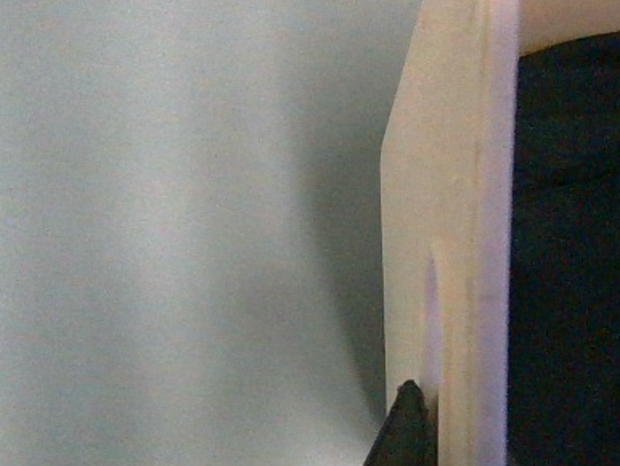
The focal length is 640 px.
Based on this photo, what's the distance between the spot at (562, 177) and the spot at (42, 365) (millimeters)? 263 mm
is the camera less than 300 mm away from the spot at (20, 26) Nope
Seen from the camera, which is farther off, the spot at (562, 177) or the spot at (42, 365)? The spot at (42, 365)
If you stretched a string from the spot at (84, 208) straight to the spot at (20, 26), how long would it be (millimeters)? 104 mm
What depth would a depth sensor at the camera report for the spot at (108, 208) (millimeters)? 343 mm
